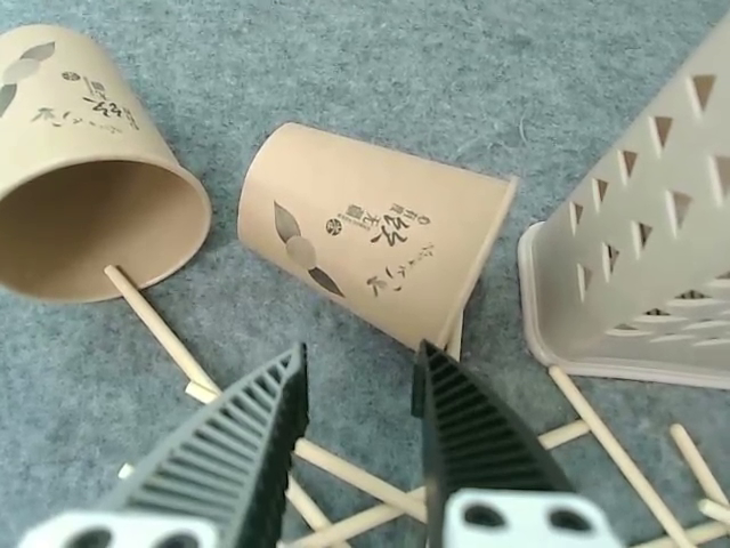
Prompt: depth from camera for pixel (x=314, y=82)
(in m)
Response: 0.260 meters

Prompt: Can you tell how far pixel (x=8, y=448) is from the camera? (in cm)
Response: 17.9 centimeters

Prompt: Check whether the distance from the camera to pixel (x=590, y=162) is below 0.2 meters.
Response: No

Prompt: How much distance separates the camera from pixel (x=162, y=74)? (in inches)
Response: 9.9 inches

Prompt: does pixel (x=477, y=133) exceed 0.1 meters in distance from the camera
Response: Yes

